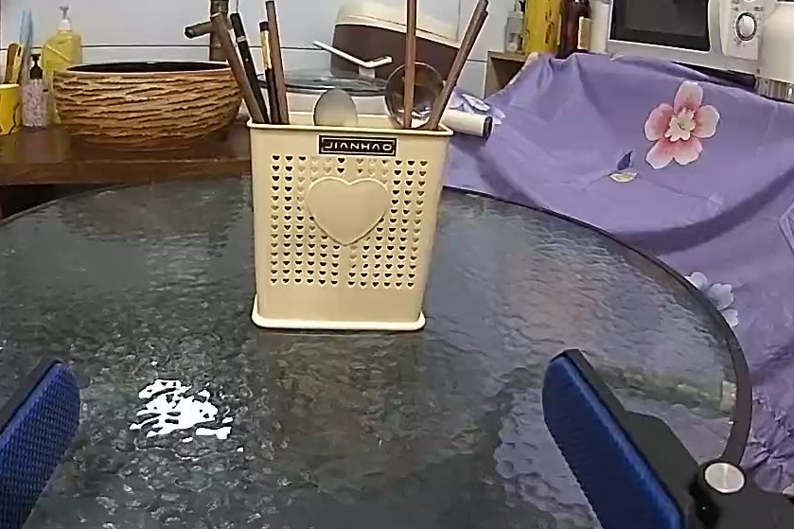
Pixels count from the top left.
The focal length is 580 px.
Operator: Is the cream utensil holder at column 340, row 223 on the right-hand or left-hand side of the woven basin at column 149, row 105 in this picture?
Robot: right
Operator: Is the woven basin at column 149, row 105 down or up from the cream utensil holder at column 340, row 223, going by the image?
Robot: up
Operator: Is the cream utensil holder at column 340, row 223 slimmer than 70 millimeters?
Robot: no
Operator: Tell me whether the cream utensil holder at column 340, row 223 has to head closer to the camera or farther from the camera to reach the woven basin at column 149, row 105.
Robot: farther
